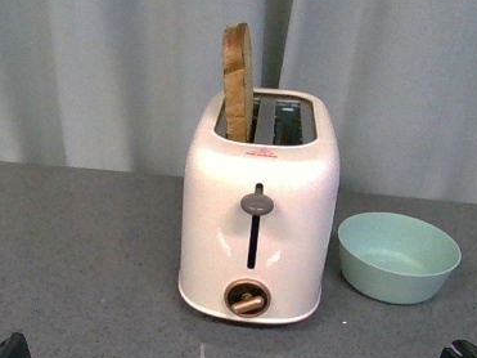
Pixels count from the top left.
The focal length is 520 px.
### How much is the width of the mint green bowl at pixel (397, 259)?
11 centimetres

